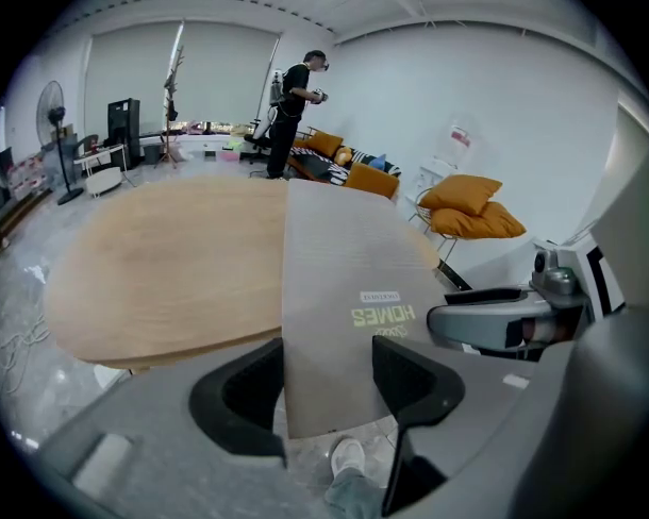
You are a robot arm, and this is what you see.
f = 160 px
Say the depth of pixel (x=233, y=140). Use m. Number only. 2.34
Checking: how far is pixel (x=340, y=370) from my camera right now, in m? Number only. 0.09
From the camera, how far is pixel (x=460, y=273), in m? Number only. 1.21
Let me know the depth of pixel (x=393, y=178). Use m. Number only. 1.51
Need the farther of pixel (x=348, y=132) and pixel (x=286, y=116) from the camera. pixel (x=348, y=132)
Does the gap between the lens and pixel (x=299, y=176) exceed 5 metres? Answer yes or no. No.
